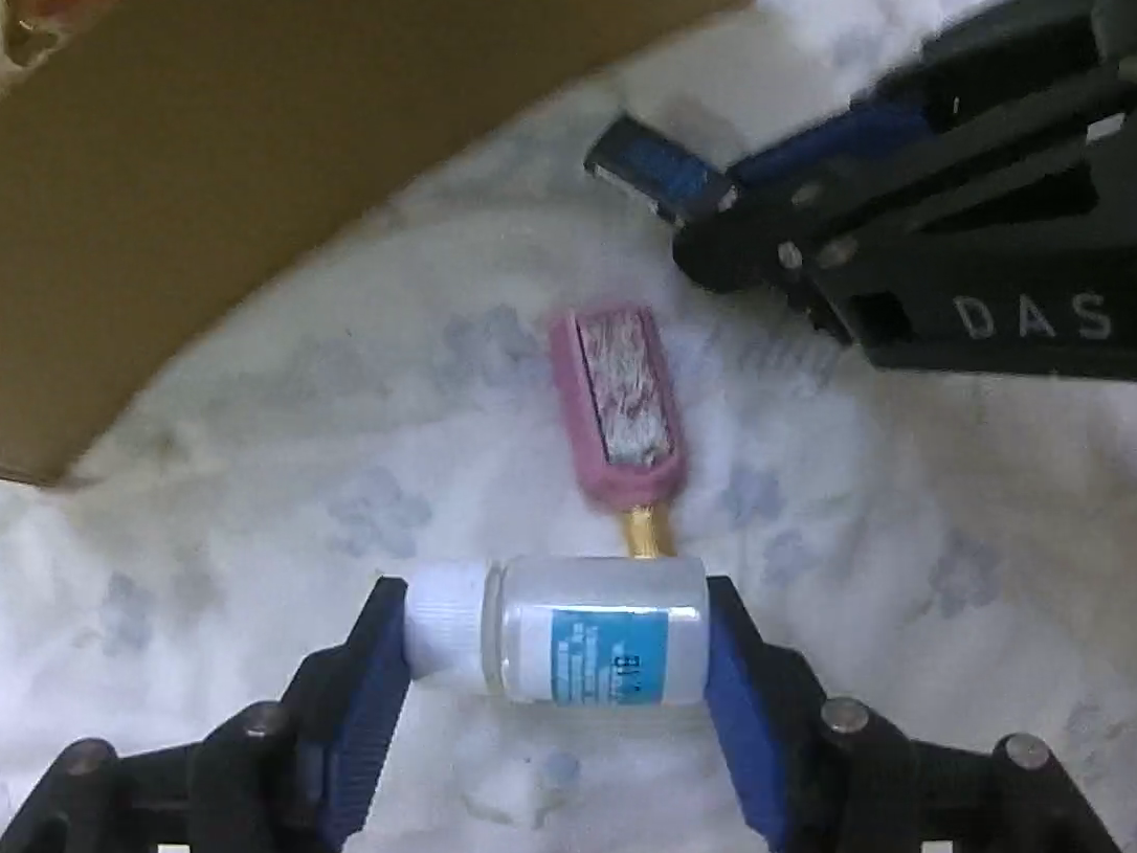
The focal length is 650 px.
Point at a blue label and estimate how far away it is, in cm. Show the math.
Pixel: (605, 656)
Endpoints: (552, 657), (666, 657)
Size in pixels = 666 - 552 = 114 px
True size ≈ 1.9 cm
Distance from the camera = focal length · true size / size in pixels = 650 · 1.9 / 114 = 10.8 cm
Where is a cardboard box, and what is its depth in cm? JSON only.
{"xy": [368, 51], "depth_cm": 10.9}
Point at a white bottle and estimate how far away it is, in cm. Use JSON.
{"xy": [536, 628], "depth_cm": 10.6}
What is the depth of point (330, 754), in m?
0.07
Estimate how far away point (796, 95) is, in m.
0.17
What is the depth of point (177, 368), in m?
0.15
